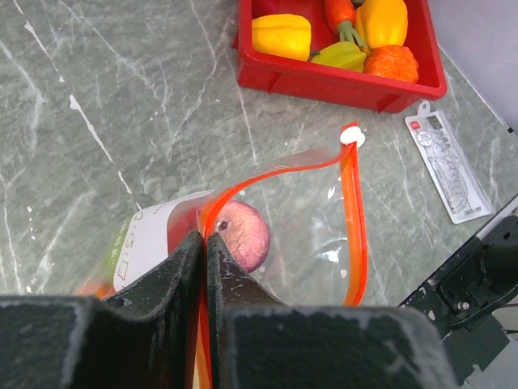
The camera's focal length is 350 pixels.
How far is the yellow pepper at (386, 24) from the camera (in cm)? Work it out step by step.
True size ≈ 7.2 cm
Opposite edges: (355, 24), (407, 24)
Apparent size = 407 − 355 = 52 px
Distance = focal length × true size / apparent size = 350 × 7.2 / 52 = 48.5 cm
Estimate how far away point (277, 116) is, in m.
0.48
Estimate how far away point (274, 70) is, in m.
0.41
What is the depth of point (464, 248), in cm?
48.6
